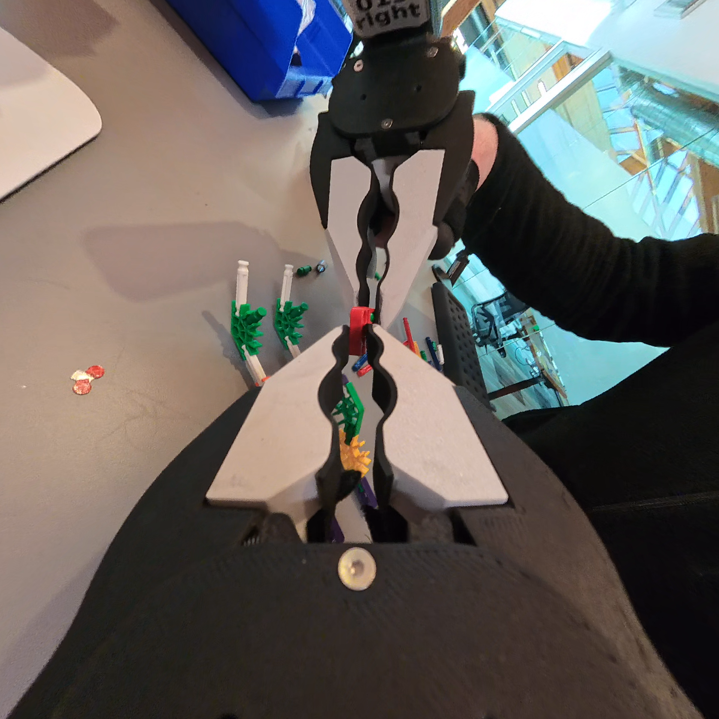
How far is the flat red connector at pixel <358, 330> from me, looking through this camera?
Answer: The flat red connector at pixel <358, 330> sits about 14.4 centimetres away.
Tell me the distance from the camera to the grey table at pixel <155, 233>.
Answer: Looks like 19.3 centimetres.
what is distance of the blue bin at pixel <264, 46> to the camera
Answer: It's roughly 31.2 centimetres from the lens.
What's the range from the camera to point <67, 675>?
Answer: I'd estimate 4.2 centimetres.
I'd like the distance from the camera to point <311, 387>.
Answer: It's about 9.4 centimetres away.
